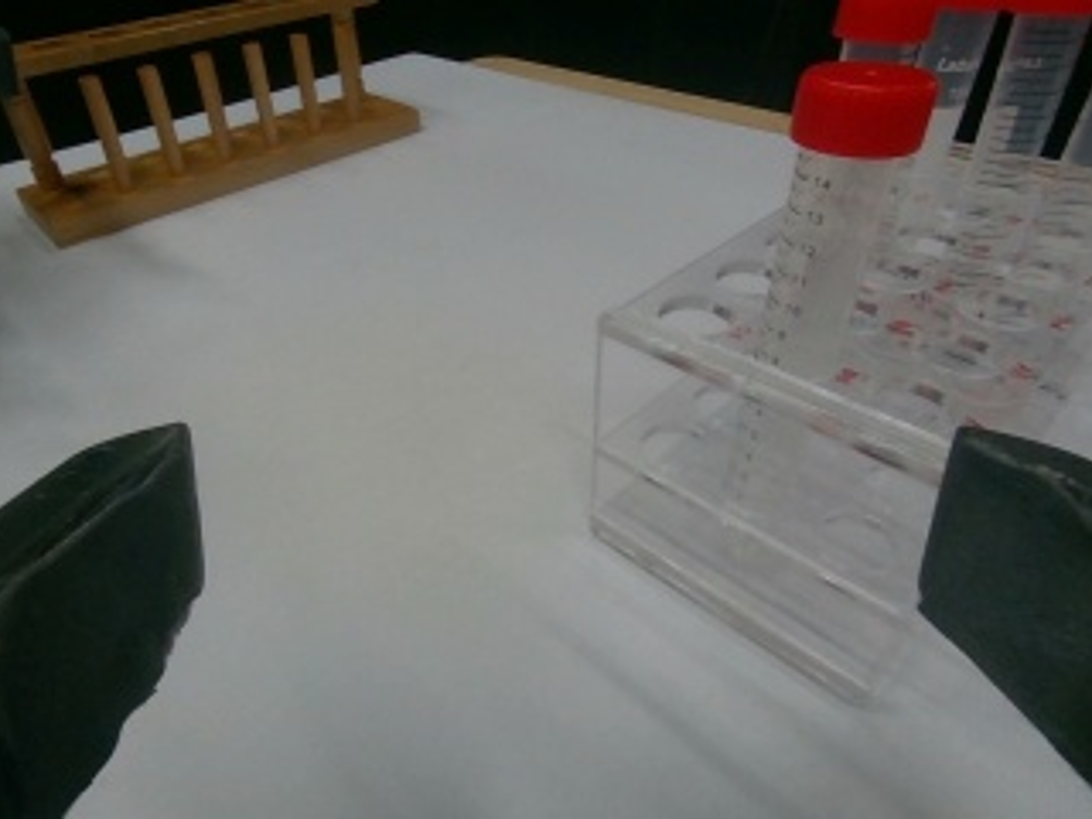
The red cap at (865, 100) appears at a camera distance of four inches.
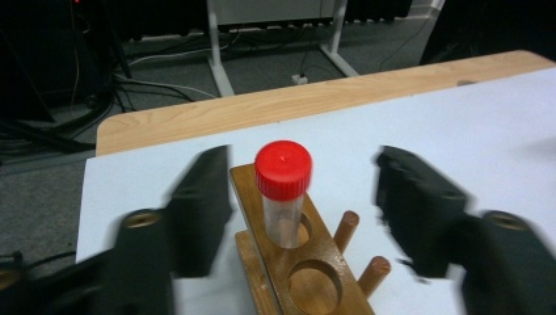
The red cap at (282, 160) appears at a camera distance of four inches.
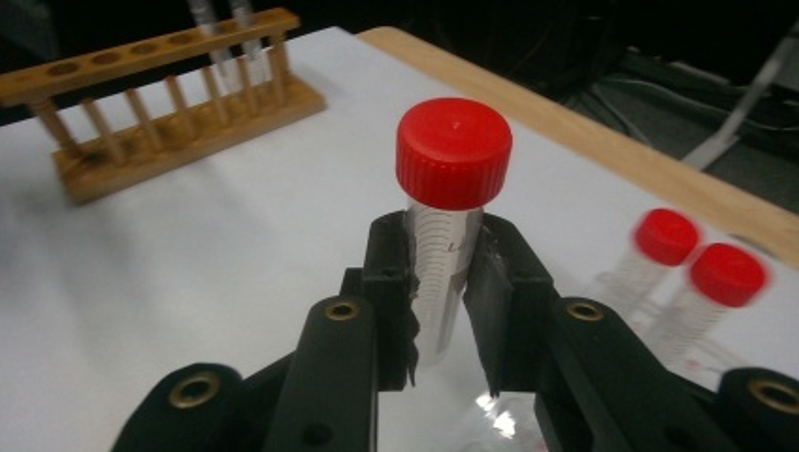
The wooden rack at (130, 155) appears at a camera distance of fourteen inches.
